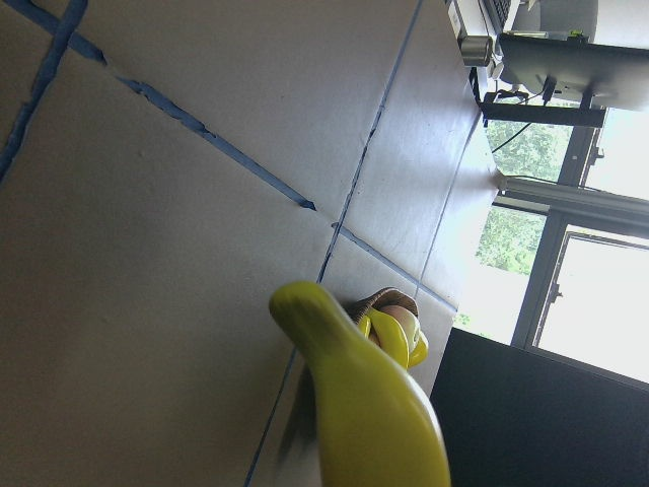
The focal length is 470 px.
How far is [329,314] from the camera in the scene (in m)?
0.132

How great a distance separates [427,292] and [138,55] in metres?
0.812

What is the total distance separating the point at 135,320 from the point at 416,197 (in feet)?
1.869

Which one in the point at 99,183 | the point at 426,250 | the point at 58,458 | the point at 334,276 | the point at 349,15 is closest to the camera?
the point at 99,183

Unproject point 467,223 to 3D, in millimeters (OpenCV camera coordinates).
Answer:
(355, -56, 1171)

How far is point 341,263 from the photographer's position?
25.37 inches

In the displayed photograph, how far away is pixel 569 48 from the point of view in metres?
0.877

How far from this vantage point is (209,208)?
410 mm

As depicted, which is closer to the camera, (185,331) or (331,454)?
(331,454)

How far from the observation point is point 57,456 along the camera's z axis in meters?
0.340

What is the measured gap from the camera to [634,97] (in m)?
1.010

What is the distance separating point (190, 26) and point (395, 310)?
524mm

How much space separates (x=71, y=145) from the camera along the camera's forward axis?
0.971ft

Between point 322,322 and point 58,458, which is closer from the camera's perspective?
point 322,322

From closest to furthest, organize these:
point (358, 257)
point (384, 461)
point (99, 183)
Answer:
point (384, 461)
point (99, 183)
point (358, 257)

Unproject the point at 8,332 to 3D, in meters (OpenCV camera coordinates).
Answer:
(-0.195, 0.053, 0.290)

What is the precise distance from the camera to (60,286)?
31.2 cm

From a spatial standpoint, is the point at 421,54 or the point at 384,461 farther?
the point at 421,54

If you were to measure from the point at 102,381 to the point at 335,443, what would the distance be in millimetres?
293

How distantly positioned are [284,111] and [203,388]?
28.3 centimetres

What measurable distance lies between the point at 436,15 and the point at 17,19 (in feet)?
2.014

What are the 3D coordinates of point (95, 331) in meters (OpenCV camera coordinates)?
(-0.167, 0.062, 0.343)

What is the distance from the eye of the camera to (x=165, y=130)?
1.159 feet
